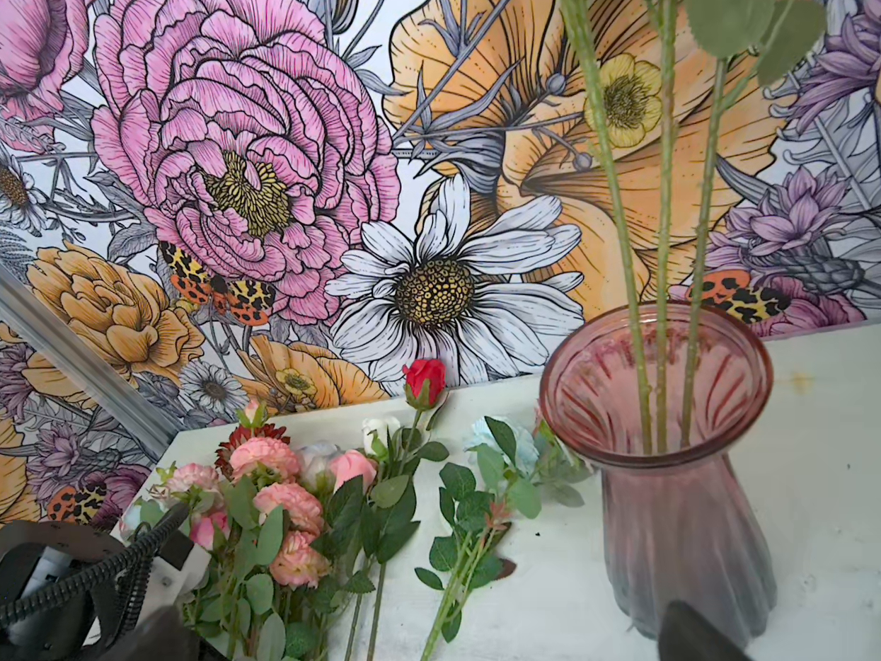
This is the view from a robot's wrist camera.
**Suppose the picture is reflected across a vertical line. Would the long green stem at (382,565) then sit to the left or right of the vase at (683,538)?**
Right

**Leaving out the nearer of the long green stem at (382,565) and the vase at (683,538) to the camera, is the long green stem at (382,565) the one left?**
Yes

**Turn this photo upside down. Is the vase at (683,538) then to the right or left of the gripper?**
Left

